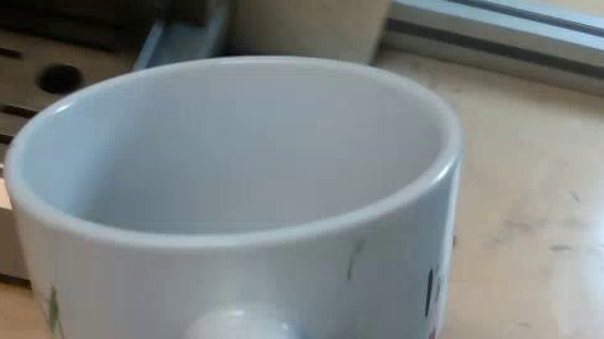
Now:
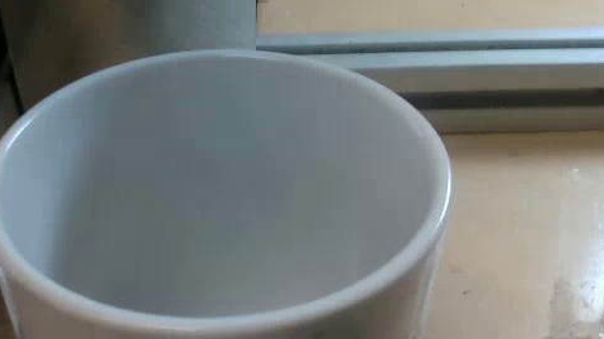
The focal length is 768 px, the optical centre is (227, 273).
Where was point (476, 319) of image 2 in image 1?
[468, 198]
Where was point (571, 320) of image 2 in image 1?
[525, 213]
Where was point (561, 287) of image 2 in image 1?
[528, 193]
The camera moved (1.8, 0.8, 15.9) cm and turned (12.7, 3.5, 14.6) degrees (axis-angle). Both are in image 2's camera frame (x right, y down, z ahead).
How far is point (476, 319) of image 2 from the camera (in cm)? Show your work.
In image 1: (468, 198)
Lens distortion: small
With the camera's turn undone = (468, 198) rotated by (-12.7, -3.5, -14.6) degrees = (412, 316)
Disparity in x = 412 - 476 = -64 px
Pixels from centre = 412 - 227 = 185 px
Depth = (focal length * move right - pixels from centre * move ahead) / disparity = (768 * 1.8 - 185 * 15.9) / (-64) = (1382.4 - 2941.5) / (-64) = -1559.1 / (-64) = 24.4 cm
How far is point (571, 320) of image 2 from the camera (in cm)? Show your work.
In image 1: (525, 213)
Lens distortion: small
With the camera's turn undone = (525, 213) rotated by (-12.7, -3.5, -14.6) degrees = (469, 316)
Disparity in x = 469 - 571 = -102 px
Pixels from centre = 469 - 227 = 242 px
Depth = (focal length * move right - pixels from centre * move ahead) / disparity = (768 * 1.8 - 242 * 15.9) / (-102) = (1382.4 - 3847.8) / (-102) = -2465.4 / (-102) = 24.2 cm
